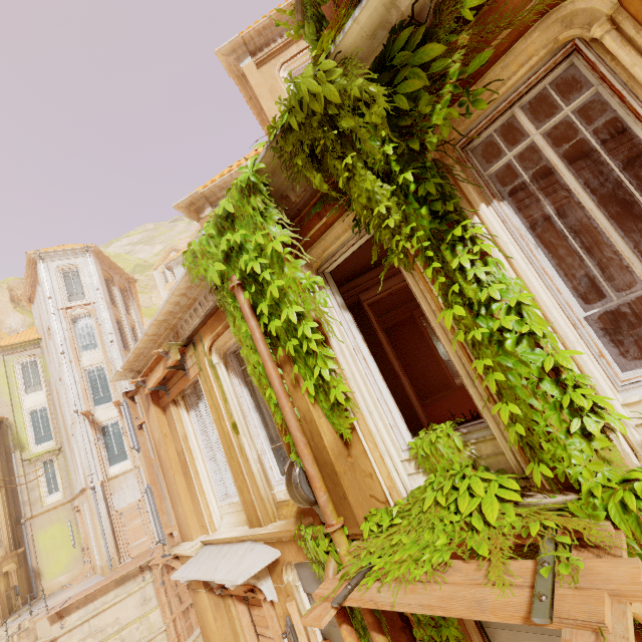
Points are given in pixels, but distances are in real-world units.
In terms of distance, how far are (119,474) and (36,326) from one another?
14.7m

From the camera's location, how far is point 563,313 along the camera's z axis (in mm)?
2814

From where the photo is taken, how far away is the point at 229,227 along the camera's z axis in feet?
14.5

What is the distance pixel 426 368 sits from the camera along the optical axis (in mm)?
12680

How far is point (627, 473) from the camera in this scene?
2.38 m

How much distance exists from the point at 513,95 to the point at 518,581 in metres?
3.86

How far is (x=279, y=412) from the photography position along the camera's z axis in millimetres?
4262

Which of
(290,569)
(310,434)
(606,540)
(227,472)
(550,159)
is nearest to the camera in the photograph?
(606,540)

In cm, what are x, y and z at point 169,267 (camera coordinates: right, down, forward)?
(-1173, -414, 2478)

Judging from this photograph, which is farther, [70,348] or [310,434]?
[70,348]

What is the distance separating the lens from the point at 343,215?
4.02 metres

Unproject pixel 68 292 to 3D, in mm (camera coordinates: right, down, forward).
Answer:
(-17880, -2026, 22750)

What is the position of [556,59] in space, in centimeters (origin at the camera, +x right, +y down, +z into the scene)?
(196, -218, 268)

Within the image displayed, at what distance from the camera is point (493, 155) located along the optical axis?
5121 mm

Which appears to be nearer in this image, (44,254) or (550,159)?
(550,159)

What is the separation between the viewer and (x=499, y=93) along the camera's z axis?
2686 millimetres

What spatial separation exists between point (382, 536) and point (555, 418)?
2084 millimetres

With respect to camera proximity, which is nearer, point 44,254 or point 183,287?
point 183,287

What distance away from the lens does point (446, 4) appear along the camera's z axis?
2783mm

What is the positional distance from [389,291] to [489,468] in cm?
476

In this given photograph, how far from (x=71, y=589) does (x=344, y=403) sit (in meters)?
24.3

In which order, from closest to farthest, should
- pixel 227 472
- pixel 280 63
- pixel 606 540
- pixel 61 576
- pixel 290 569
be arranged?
pixel 606 540, pixel 290 569, pixel 227 472, pixel 280 63, pixel 61 576

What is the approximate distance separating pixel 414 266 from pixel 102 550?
911 inches
